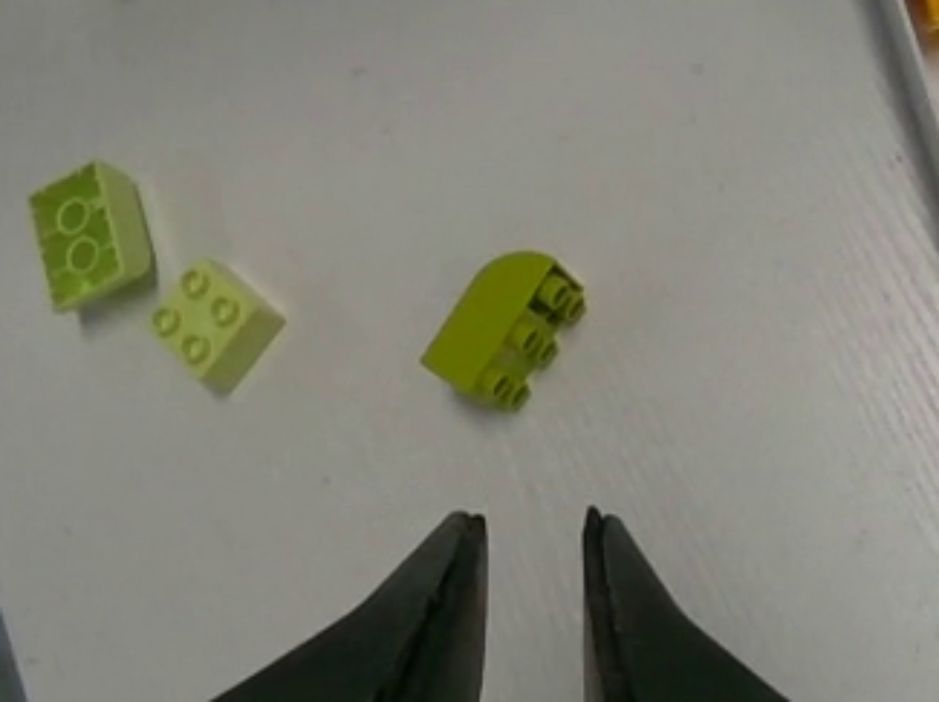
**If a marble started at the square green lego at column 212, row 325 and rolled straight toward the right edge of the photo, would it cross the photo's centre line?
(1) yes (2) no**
1

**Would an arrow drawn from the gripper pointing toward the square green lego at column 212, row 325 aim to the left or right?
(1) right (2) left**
2

